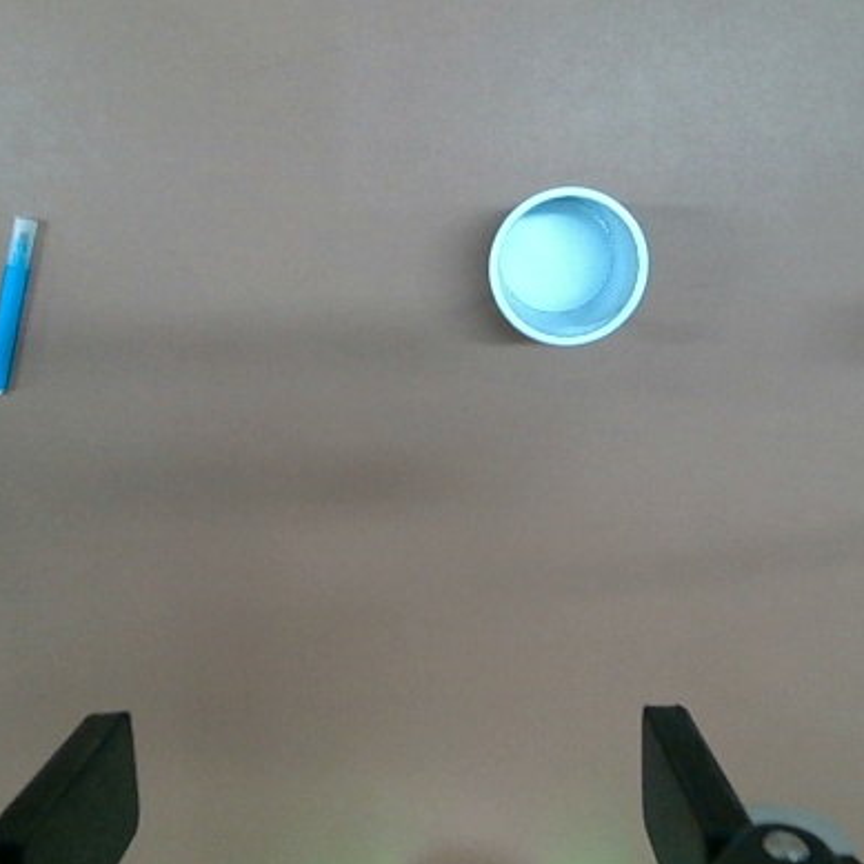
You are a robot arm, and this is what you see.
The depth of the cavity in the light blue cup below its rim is 8.7 cm.
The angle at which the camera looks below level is 74 degrees.
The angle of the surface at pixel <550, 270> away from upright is 89 degrees.
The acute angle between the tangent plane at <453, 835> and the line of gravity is 90 degrees.
